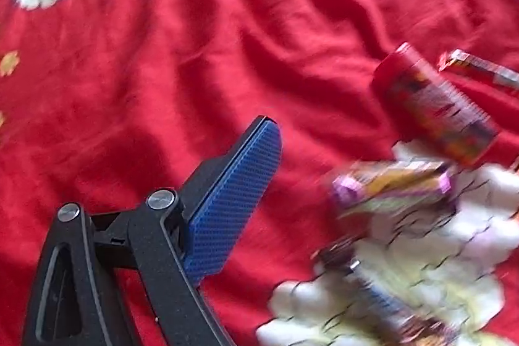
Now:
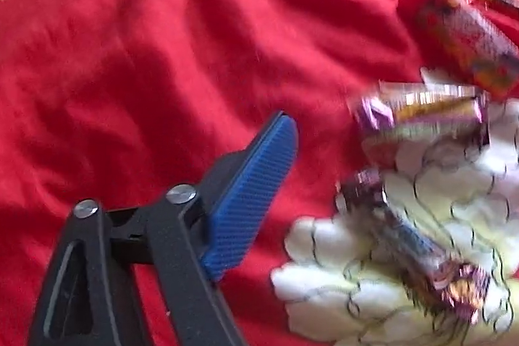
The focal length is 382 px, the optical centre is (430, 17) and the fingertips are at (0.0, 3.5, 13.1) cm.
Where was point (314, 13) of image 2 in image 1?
[293, 93]
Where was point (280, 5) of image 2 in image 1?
[261, 87]
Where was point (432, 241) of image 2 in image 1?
[401, 301]
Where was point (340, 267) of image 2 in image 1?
[318, 323]
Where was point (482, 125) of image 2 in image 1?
[449, 195]
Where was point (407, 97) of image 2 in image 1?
[376, 174]
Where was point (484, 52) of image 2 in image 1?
[452, 124]
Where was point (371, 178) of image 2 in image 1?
[345, 247]
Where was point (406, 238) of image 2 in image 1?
[375, 300]
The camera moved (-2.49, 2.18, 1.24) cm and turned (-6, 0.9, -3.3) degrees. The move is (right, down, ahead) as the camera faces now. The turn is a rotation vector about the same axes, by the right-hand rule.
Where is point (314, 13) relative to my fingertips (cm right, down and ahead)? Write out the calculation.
In image 1: (293, 93)
Lens distortion: too large to triangulate
Estimated depth ≈ 22.0 cm
Right of the camera ≈ -6.9 cm
Down from the camera ≈ -0.2 cm
Offset = (right, down, depth) − fingertips = (-6.9, -0.2, 22.0) − (0.0, 3.5, 13.1) = (-6.9, -3.7, 8.9) cm
Between the fingers? no
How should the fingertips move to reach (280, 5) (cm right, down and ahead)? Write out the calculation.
In image 1: (261, 87)
Lens distortion: too large to triangulate
Estimated depth ≈ 21.4 cm
Right of the camera ≈ -8.9 cm
Down from the camera ≈ -0.7 cm
Offset = (right, down, depth) − fingertips = (-8.9, -0.7, 21.4) − (0.0, 3.5, 13.1) = (-8.9, -4.2, 8.3) cm
Between the fingers? no
